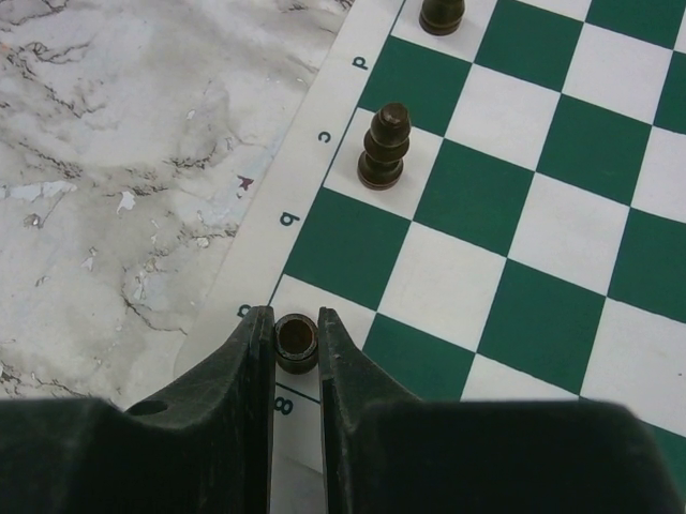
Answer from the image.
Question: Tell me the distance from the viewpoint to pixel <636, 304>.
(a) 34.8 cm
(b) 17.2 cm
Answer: b

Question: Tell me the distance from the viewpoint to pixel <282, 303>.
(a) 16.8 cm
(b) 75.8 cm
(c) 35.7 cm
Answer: a

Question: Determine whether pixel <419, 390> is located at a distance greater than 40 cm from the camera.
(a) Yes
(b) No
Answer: b

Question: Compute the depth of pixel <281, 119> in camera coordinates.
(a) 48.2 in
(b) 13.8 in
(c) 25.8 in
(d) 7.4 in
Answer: d

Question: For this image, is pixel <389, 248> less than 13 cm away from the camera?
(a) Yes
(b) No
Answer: b

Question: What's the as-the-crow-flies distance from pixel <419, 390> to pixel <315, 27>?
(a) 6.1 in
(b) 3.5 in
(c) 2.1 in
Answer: a

